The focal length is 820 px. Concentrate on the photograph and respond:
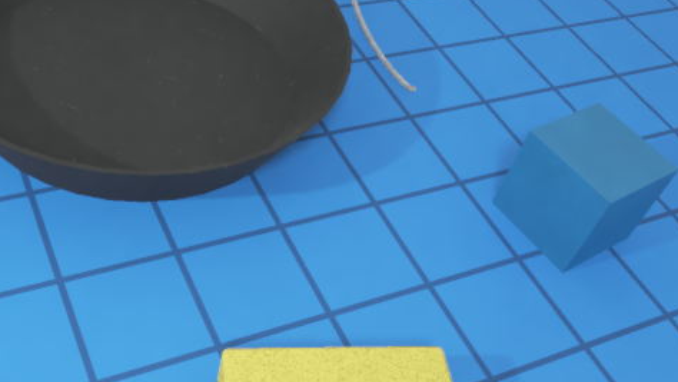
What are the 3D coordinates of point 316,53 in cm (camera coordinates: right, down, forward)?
(-1.3, -8.1, 48.5)

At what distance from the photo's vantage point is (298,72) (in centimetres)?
49.3

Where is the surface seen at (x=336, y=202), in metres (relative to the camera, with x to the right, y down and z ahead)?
(-0.001, 0.006, 0.440)

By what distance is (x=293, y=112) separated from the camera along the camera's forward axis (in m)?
0.471

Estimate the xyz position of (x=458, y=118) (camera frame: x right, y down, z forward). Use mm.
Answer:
(73, -45, 512)

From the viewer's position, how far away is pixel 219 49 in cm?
50.2

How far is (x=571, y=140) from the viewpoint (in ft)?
1.405

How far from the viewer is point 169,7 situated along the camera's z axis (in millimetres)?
521

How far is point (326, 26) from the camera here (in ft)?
1.594

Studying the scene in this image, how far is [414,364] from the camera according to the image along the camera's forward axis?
345 mm

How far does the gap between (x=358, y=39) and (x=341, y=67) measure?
3.96 inches

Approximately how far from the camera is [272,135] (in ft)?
1.507

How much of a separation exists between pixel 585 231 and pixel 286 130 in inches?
6.50

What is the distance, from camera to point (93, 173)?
362mm
